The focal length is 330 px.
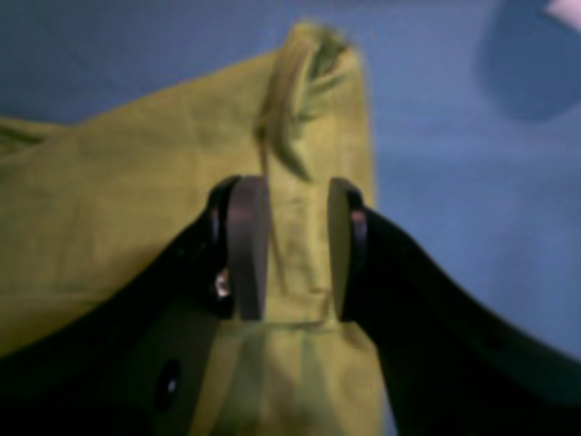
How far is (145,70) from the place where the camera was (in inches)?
9.49

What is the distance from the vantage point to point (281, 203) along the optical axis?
20.0cm

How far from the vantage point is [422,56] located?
201 mm

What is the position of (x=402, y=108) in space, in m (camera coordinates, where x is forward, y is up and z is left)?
(0.198, 0.066, -0.067)

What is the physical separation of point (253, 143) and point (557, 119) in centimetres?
17.5

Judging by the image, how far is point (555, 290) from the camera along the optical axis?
6.59 inches

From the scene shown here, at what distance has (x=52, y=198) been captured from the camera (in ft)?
0.758

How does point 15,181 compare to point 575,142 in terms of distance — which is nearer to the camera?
point 575,142

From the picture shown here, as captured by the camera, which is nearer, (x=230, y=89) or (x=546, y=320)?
(x=546, y=320)

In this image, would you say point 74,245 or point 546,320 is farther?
point 74,245

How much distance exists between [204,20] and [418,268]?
0.244 m

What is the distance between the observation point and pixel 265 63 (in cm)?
22.3

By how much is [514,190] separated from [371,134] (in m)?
0.084

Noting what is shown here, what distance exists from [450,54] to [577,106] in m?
0.075

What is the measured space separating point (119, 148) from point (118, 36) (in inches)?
3.67

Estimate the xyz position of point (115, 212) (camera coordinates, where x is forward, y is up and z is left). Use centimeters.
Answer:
(22.2, 0.3, 11.7)

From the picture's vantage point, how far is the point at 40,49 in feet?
0.875

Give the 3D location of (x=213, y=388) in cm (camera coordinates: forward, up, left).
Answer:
(18.8, -9.7, 4.3)

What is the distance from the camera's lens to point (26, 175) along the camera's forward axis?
0.781ft

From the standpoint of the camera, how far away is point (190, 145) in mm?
222
